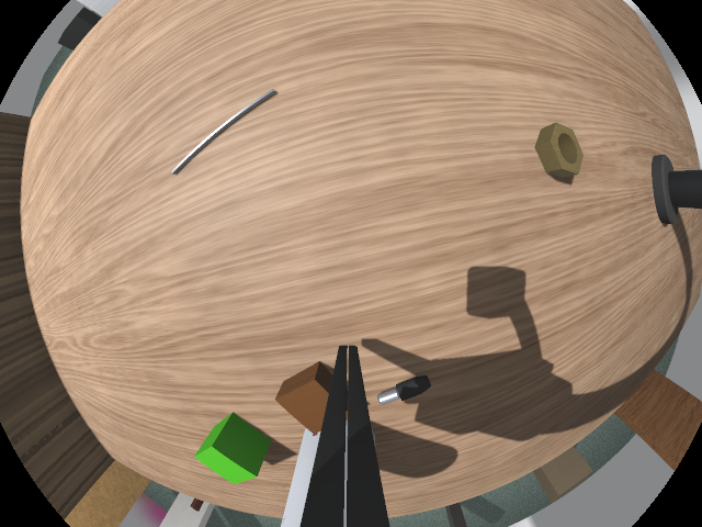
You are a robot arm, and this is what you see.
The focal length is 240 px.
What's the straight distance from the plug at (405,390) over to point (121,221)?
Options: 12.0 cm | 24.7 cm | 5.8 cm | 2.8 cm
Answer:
24.7 cm
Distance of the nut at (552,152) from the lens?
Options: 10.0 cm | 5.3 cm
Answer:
10.0 cm
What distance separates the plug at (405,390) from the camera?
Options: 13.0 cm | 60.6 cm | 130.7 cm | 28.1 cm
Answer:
13.0 cm
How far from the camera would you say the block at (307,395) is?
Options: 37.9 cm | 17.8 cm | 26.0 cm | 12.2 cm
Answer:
12.2 cm
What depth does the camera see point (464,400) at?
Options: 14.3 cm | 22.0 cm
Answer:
14.3 cm
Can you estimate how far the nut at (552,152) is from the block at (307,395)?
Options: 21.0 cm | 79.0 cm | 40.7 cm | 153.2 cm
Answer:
21.0 cm
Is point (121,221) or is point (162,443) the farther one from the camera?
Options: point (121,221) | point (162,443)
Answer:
point (162,443)
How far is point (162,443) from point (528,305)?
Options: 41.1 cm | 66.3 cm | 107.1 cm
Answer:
41.1 cm
